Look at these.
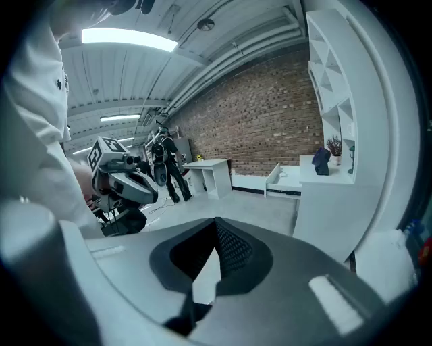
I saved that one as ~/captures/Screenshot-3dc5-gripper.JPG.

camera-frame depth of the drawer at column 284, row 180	0.89 m
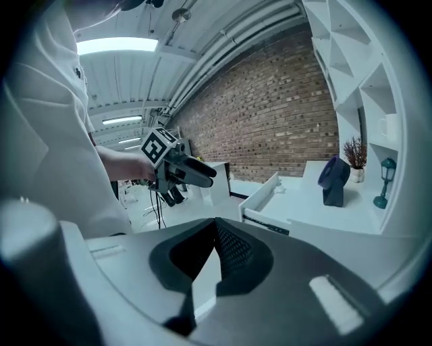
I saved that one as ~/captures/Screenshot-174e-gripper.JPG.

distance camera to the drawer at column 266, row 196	0.71 m
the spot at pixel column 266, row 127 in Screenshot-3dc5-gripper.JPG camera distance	1.55 m
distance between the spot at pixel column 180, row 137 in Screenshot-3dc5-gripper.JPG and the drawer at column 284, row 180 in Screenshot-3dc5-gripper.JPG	2.80 m
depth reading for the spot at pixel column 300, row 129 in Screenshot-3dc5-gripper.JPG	1.21 m
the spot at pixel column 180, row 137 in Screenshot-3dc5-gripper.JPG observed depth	2.86 m
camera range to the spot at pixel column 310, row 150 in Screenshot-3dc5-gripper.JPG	1.18 m
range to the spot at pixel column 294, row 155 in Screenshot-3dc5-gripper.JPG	1.38 m
